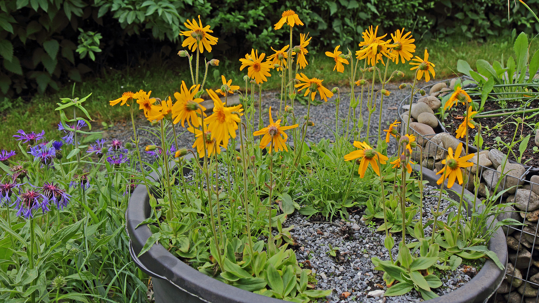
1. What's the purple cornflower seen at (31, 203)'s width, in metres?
0.060m.
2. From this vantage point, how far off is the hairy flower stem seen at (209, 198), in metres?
0.907m.
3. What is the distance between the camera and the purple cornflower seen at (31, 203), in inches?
40.7in.
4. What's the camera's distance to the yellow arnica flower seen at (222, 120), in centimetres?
80.7cm.
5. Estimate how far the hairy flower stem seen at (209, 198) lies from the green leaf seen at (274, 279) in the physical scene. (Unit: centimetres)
18.1cm.
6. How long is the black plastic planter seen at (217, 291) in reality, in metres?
0.635m.
